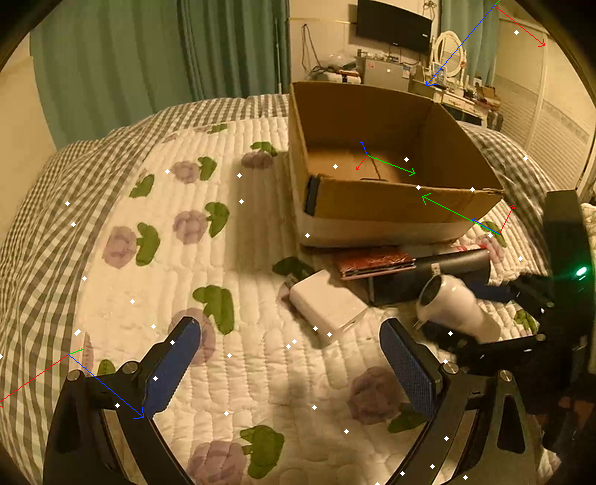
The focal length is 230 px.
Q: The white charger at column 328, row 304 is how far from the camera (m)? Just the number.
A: 0.17
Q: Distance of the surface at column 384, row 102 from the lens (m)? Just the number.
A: 0.25
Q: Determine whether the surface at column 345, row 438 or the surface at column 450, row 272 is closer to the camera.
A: surface at column 345, row 438
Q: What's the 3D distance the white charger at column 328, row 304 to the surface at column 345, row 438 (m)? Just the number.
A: 0.10
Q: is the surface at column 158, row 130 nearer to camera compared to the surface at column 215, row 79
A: Yes.
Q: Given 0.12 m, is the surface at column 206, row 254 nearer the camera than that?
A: No.
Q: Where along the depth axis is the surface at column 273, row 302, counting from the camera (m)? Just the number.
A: 0.19
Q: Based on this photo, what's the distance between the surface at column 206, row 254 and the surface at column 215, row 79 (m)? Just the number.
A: 2.20
